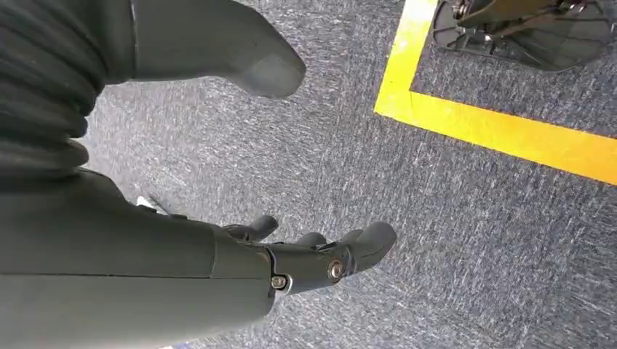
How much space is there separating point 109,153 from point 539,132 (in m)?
1.487

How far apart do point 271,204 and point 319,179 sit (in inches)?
6.80

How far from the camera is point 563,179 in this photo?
0.466 meters

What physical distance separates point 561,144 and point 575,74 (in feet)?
0.328

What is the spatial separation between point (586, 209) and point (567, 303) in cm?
15.0

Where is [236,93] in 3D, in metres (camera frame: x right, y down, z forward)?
(-0.199, -0.227, 0.857)

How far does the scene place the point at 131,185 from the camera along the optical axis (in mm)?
1263

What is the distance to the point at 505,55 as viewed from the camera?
480 millimetres

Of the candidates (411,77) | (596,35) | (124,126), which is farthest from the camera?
(124,126)

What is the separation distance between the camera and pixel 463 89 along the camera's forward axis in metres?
0.534

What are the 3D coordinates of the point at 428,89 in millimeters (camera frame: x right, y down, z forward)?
(215, -157, 567)

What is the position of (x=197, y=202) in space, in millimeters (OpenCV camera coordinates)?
(-360, 83, 1016)

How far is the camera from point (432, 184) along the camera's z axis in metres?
0.579

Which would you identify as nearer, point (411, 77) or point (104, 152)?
point (411, 77)

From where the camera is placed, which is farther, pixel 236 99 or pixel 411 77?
pixel 236 99

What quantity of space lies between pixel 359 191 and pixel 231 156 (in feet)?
1.348

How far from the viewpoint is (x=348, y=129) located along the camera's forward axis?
0.671 m

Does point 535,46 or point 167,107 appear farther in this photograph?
point 167,107

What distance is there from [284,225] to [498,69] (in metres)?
0.559

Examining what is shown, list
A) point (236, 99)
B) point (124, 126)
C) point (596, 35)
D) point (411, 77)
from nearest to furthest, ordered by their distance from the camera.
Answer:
point (596, 35)
point (411, 77)
point (236, 99)
point (124, 126)

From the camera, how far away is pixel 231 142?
0.889 metres

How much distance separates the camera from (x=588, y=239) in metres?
0.457

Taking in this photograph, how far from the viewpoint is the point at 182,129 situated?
3.332 feet
